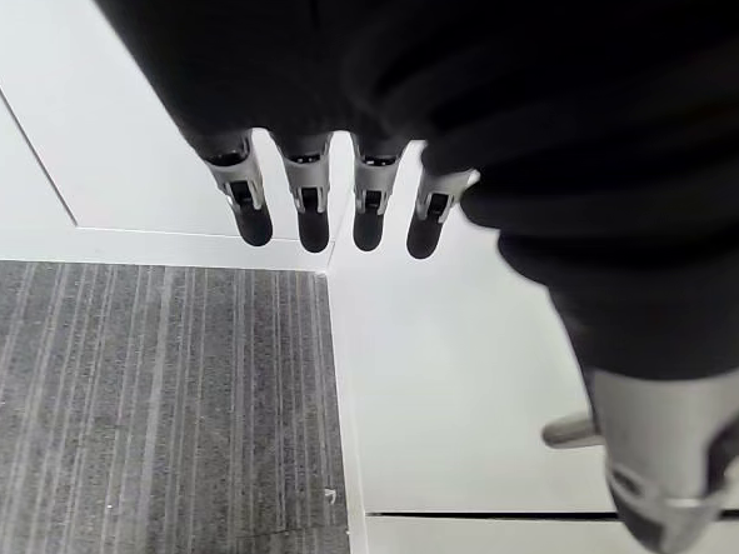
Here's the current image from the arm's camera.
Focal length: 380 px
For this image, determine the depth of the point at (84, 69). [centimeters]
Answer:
The depth is 35.2 cm.
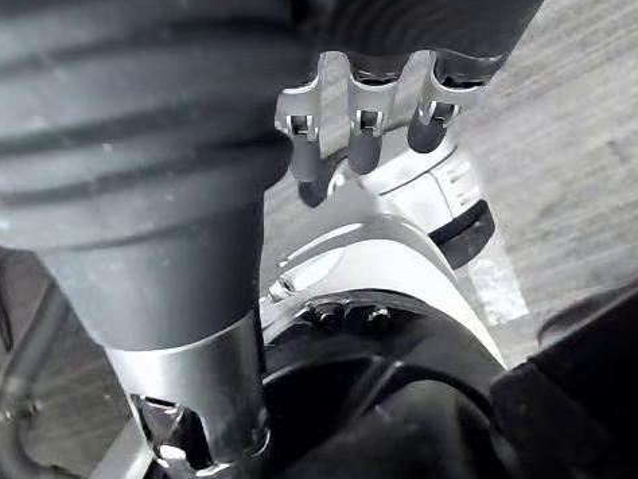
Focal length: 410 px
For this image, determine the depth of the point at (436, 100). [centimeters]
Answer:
The depth is 13.6 cm.
